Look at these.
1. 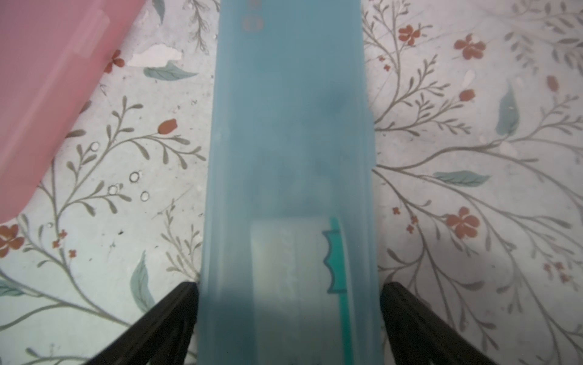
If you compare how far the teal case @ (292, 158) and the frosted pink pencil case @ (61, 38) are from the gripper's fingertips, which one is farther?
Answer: frosted pink pencil case
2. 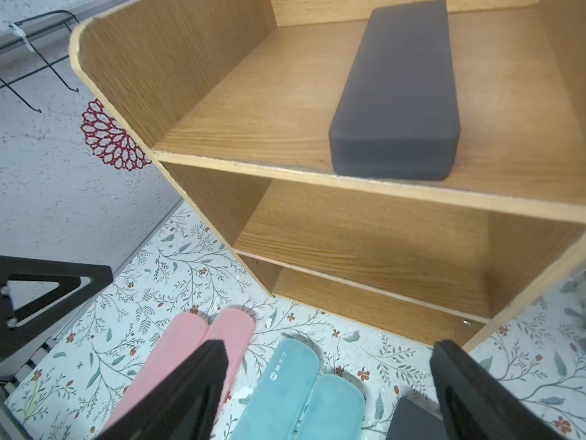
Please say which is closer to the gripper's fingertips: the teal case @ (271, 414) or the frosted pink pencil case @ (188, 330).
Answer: teal case
